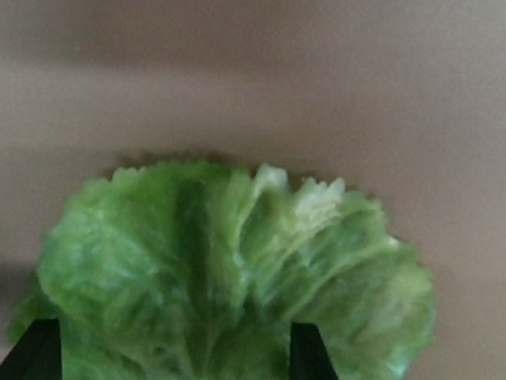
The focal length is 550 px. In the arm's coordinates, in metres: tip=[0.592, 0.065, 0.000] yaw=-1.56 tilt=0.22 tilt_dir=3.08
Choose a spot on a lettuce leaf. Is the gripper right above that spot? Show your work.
Lettuce leaf: at (224, 315)
Where the gripper would land: (178, 348)
Offset right in the picture ≈ 0.014 m
Offset up in the picture ≈ 0.018 m
Picture right, in the arm's axes = (cos(yaw), sin(yaw)) = (cos(-1.56), sin(-1.56)) = (0.011, -1.000)
Picture up, in the arm's axes = (-sin(yaw), cos(yaw)) = (1.000, 0.011)
Move = offset right * picture right + offset up * picture up = 0.014 * (0.011, -1.000) + 0.018 * (1.000, 0.011) = (0.018, -0.014) m
Goal = tip + move = (0.592, 0.065) + (0.018, -0.014) = (0.610, 0.051) m
Length of the move = sqrt(0.018^2 + (-0.014)^2) = 0.023 m
Lined up (within 0.02 m)? 0.023 >= 0.02, so no
